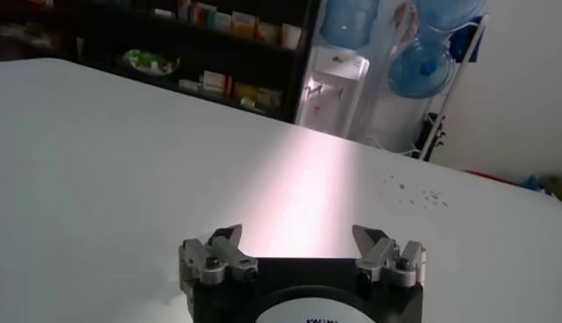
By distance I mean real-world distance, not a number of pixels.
Query: What distance is there between pixel (113, 301) and pixel (246, 252)?
Result: 0.118 m
Query: Pixel (262, 13) vs pixel (113, 301): is the first one farther from the camera?
Result: yes
Query: What is the distance between the camera and pixel (434, 254)?
Result: 0.346 m
Query: Need depth of pixel (378, 134) from the camera.
Result: 1.870 m
Query: How far from the camera would you say pixel (534, 56) is?
Result: 1.555 m
Query: What's nearer the camera in this picture, pixel (246, 252) or pixel (173, 153)?
Result: pixel (246, 252)
